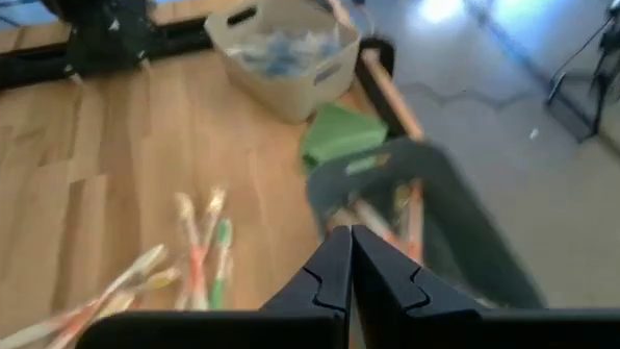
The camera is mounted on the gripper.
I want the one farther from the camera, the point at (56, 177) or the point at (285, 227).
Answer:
The point at (56, 177).
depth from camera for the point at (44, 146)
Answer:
46.1 cm.
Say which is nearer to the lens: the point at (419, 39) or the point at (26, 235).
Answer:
The point at (26, 235).
